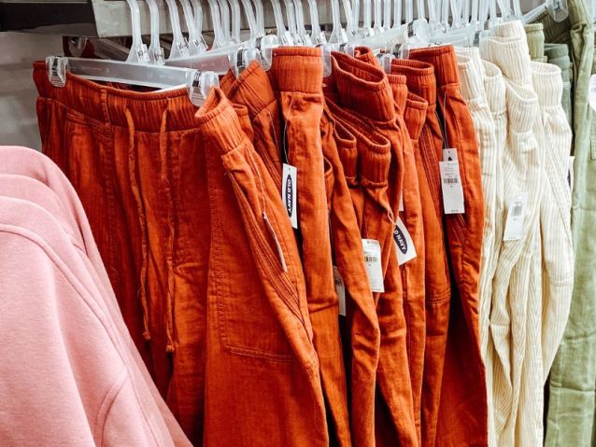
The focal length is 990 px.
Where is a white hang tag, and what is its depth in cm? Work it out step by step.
Location: (290, 193)
Endpoints: (286, 163), (294, 228)
Apparent size = √((294 - 286)² + (228 - 163)²) = 65 px
Actual size ≈ 9.9 cm
Depth = focal length × actual size / apparent size = 990 × 9.9 / 65 = 150.8 cm
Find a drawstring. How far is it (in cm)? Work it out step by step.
Location: (171, 225)
Endpoints: (165, 111), (171, 352)
Apparent size = √((171 - 165)² + (352 - 111)²) = 241 px
Actual size ≈ 36.4 cm
Depth = focal length × actual size / apparent size = 990 × 36.4 / 241 = 149.5 cm
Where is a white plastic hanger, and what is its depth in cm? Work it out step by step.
Location: (133, 75)
Endpoints: (47, 63), (217, 84)
Apparent size = √((217 - 47)² + (84 - 63)²) = 171 px
Actual size ≈ 26.0 cm
Depth = focal length × actual size / apparent size = 990 × 26.0 / 171 = 150.5 cm
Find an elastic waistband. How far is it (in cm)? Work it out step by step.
Location: (119, 102)
Endpoints: (33, 79), (197, 124)
Apparent size = √((197 - 33)² + (124 - 79)²) = 170 px
Actual size ≈ 25.5 cm
Depth = focal length × actual size / apparent size = 990 × 25.5 / 170 = 148.5 cm
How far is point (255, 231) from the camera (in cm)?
144.3
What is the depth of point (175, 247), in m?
1.513
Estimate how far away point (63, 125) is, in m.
1.535
